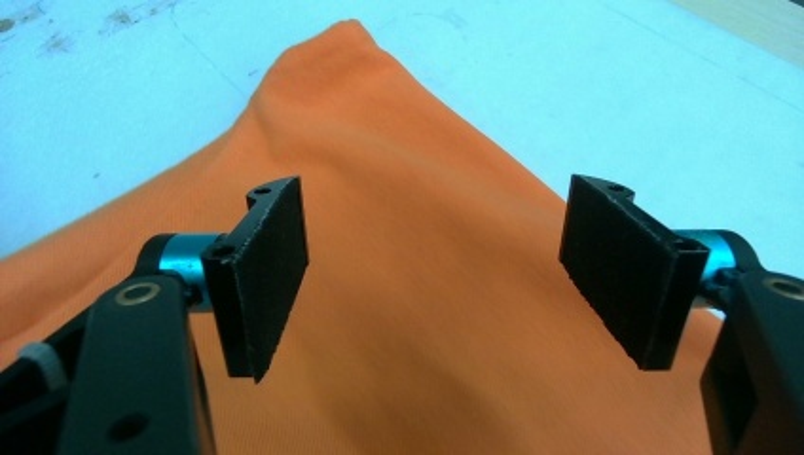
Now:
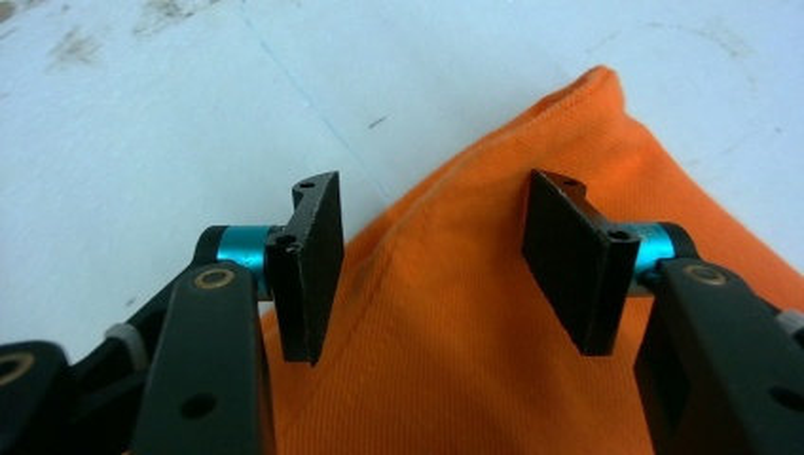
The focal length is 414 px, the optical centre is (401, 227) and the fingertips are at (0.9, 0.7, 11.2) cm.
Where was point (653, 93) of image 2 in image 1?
[413, 47]
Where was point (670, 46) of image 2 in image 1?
[424, 24]
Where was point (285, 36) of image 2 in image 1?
[198, 31]
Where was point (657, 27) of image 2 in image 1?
[418, 15]
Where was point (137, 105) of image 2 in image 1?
[101, 73]
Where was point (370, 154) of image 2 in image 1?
[248, 89]
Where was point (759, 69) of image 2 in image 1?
[469, 32]
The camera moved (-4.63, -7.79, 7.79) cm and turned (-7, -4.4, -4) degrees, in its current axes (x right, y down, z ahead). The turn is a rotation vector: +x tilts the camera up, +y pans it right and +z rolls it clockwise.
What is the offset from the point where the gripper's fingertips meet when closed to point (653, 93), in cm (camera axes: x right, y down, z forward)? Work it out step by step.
Match in image 1: (413, 47)
Lens distortion: small
Without the rotation = (413, 47) rotated by (7, 4.4, 4) degrees = (462, -16)
Parallax in x = 462 - 653 = -191 px
Pixels from centre = 462 - 401 = 61 px
Depth = (focal length · move right - pixels from centre · move ahead) / parallax = (414 · (-4.63) - 61 · 7.79) / (-191) = (-1916.82 - 475.19) / (-191) = -2392.01 / (-191) = 12.5 cm
Right of the camera = (x - centre x) · depth / focal length = (653 - 401) · 12.5 / 414 = 7.6 cm
Down from the camera = (y - centre y) · depth / focal length = (93 - 227) · 12.5 / 414 = -4.0 cm
From the fingertips = (right, down, depth) - fingertips = (7.6, -4.0, 12.5) - (0.9, 0.7, 11.2) = (6.7, -4.7, 1.3) cm
Between the fingers? no
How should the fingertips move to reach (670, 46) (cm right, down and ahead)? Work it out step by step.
Match in image 1: (424, 24)
Lens distortion: small
Without the rotation = (424, 24) rotated by (7, 4.4, 4) degrees = (476, -42)
Parallax in x = 476 - 670 = -194 px
Pixels from centre = 476 - 401 = 75 px
Depth = (focal length · move right - pixels from centre · move ahead) / parallax = (414 · (-4.63) - 75 · 7.79) / (-194) = (-1916.82 - 584.25) / (-194) = -2501.07 / (-194) = 12.9 cm
Right of the camera = (x - centre x) · depth / focal length = (670 - 401) · 12.9 / 414 = 8.4 cm
Down from the camera = (y - centre y) · depth / focal length = (46 - 227) · 12.9 / 414 = -5.6 cm
From the fingertips = (right, down, depth) - fingertips = (8.4, -5.6, 12.9) - (0.9, 0.7, 11.2) = (7.5, -6.3, 1.7) cm
Between the fingers? no
